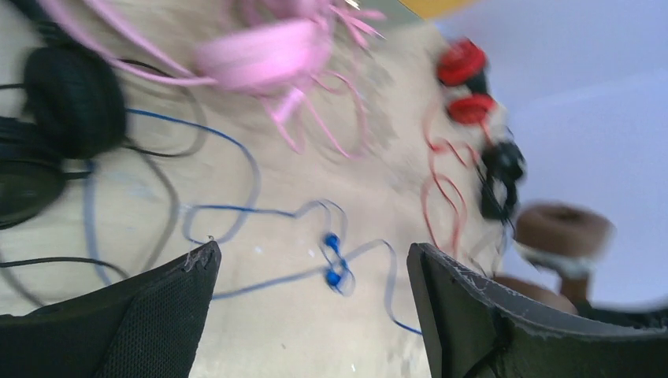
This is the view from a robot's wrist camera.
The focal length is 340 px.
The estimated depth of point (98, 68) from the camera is 8.0 in.
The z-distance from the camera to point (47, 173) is 7.7 in.
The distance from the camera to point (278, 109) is 10.8 in.
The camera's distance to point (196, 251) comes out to 5.0 in.
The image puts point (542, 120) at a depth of 35.4 in.
